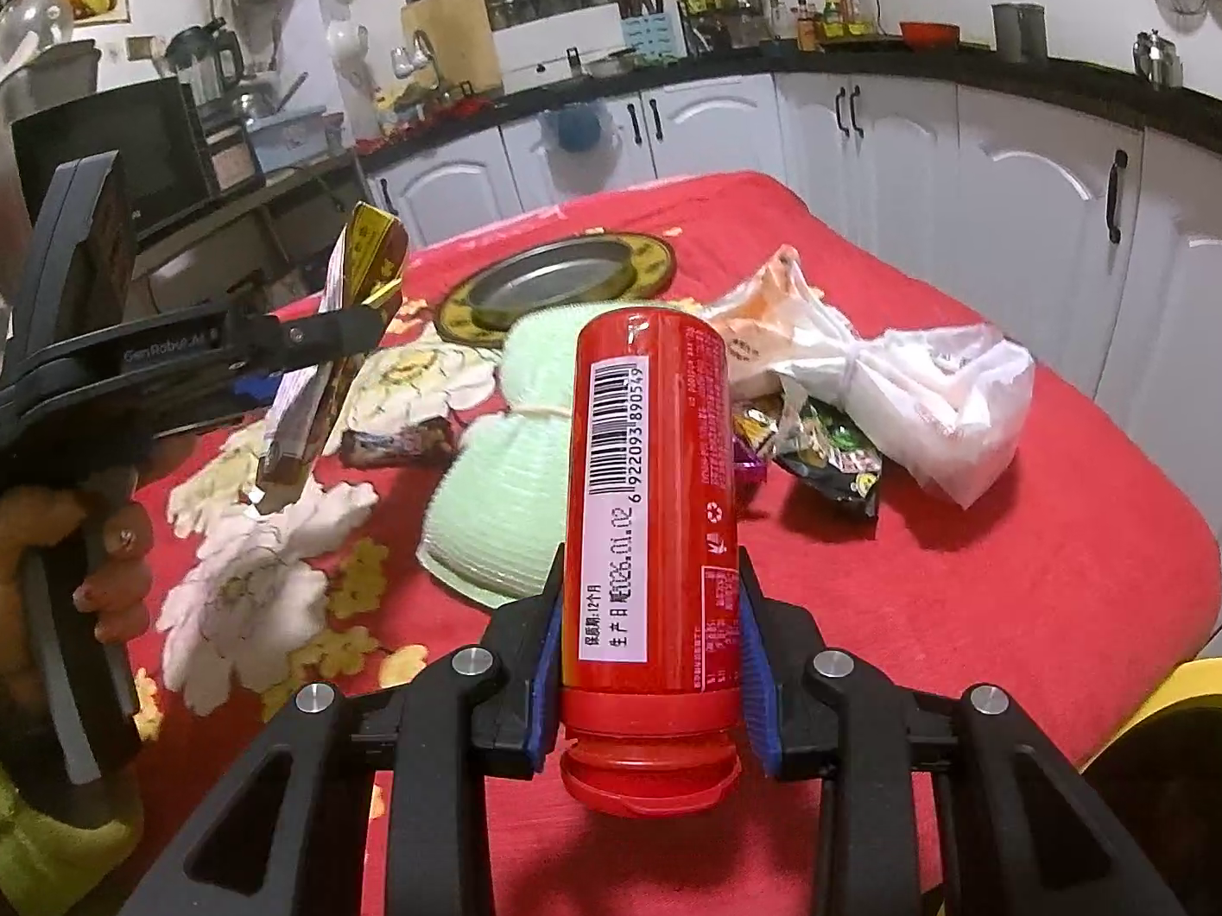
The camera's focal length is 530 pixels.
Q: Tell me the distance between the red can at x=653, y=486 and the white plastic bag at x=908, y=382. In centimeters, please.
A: It comes to 14 centimeters.
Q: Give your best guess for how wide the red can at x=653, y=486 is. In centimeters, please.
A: Something like 3 centimeters.
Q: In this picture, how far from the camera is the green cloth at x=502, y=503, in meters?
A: About 0.18 meters.
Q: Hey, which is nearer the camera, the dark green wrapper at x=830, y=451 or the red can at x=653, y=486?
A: The closer one is the red can.
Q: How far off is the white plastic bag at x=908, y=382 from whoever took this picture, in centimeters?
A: 19 centimeters from the camera.
